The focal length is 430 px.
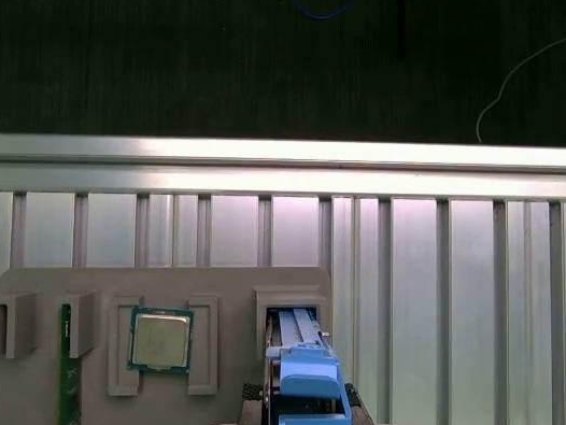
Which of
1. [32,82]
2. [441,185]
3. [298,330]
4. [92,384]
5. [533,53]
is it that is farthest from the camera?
[533,53]

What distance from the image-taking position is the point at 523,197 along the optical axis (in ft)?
0.96

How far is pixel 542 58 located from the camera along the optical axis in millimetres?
1168

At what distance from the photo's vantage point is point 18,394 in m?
0.26

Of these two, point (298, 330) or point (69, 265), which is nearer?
point (298, 330)

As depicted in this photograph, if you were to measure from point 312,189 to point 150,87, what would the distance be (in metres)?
0.94

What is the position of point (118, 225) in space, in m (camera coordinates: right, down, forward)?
(-0.106, 0.008, 0.273)

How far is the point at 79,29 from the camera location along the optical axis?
1.09m

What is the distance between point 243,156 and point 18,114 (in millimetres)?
1049

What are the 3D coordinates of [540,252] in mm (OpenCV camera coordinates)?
(176, 27, 291)

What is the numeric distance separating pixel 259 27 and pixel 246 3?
0.238ft

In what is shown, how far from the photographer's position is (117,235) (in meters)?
0.27

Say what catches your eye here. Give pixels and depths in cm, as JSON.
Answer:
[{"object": "square chip", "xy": [159, 339], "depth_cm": 25.1}, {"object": "grey holder", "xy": [224, 288], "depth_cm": 26.8}, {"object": "green memory stick", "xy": [68, 385], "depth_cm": 24.3}, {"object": "disk", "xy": [303, 385], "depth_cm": 12.4}]

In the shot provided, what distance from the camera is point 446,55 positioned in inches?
45.05

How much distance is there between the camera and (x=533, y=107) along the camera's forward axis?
1.16 meters

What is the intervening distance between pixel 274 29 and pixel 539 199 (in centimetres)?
97.3

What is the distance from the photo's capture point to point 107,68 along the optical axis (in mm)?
1092

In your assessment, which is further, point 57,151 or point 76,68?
point 76,68
